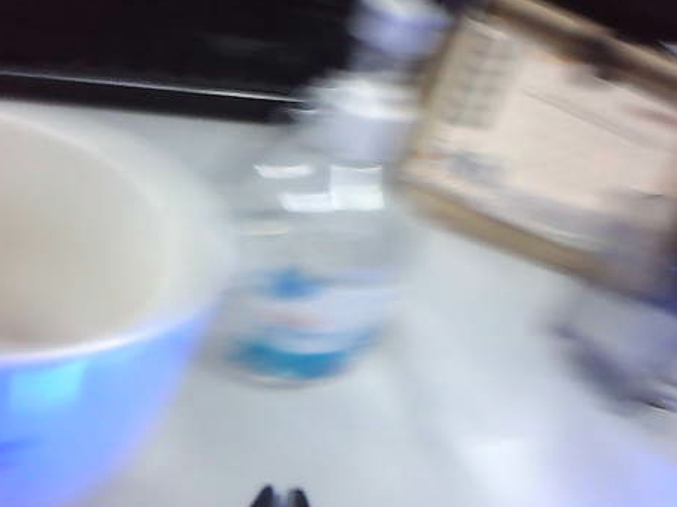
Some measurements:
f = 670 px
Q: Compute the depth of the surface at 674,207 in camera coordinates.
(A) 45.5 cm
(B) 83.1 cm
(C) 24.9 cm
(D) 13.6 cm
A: A
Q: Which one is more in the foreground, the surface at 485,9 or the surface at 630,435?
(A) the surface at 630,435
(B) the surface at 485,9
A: A
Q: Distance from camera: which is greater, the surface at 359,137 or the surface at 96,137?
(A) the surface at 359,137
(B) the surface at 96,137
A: B
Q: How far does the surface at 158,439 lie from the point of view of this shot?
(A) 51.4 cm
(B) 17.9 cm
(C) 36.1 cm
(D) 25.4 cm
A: D
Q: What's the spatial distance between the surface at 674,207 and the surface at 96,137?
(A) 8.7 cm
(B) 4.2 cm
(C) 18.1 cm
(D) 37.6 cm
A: D
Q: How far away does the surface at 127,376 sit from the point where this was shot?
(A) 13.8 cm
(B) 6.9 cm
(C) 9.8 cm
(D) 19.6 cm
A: A
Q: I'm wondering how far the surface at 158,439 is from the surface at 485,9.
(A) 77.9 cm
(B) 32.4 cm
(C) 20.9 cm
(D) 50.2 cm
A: B
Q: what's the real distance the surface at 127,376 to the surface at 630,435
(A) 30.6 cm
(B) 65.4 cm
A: A
